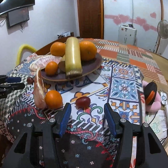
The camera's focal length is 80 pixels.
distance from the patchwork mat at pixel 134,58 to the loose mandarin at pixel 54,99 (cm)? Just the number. 82.0
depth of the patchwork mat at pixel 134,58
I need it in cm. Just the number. 65.5
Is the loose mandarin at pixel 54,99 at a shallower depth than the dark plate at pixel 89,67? Yes.
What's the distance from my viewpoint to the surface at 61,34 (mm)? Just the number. 1604
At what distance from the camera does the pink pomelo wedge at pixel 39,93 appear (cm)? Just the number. 11.3
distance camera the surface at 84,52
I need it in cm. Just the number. 20.7
